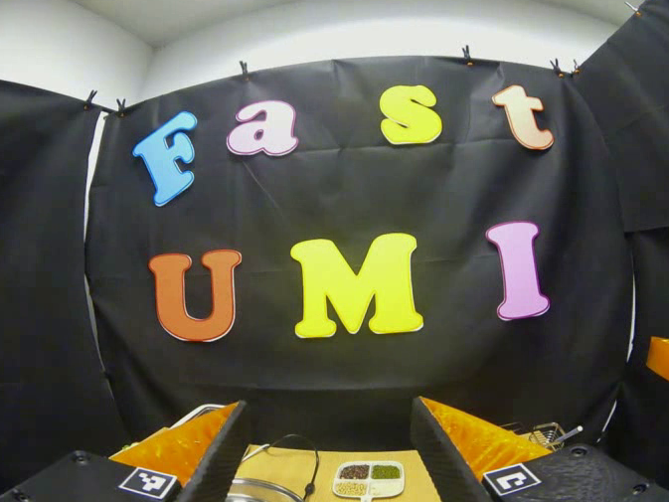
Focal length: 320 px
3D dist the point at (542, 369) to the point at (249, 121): 1169 mm.
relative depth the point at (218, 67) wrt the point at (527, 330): 336 mm.
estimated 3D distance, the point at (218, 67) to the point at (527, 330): 1506 mm.
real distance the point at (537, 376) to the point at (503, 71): 1094 mm.
